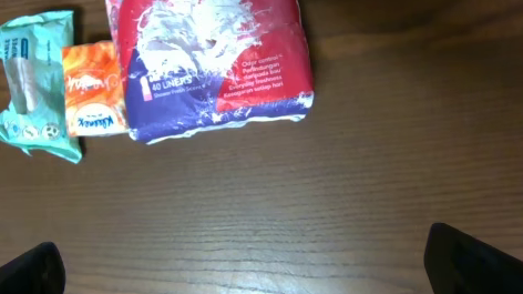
By how much, and which way, is the orange packet seen at (95,107) off to the side of the gripper?
0.107 m left
To line the hand up with the teal packet seen at (27,42), how far left or right, and how far up or down?
0.166 m left and 0.019 m up
How far off is the orange packet seen at (95,107) from whoever took this picture?
approximately 0.275 m
How far in front of the end effector tip, along its axis, is the teal packet seen at (27,42)?
approximately 0.216 m
